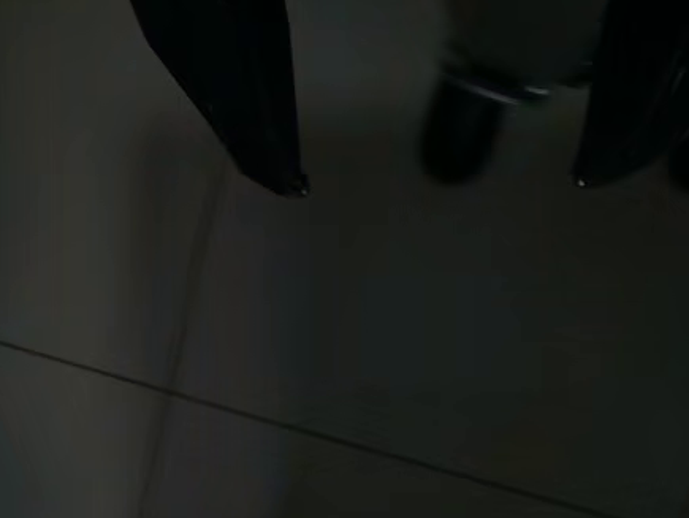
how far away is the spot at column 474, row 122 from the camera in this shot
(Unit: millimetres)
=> 621
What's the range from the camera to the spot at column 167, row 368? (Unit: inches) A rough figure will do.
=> 28
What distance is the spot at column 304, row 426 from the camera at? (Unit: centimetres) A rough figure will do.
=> 70
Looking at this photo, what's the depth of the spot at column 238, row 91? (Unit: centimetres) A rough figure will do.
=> 8
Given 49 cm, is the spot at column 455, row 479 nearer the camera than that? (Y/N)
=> N.
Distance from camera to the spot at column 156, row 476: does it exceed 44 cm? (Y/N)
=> Y.
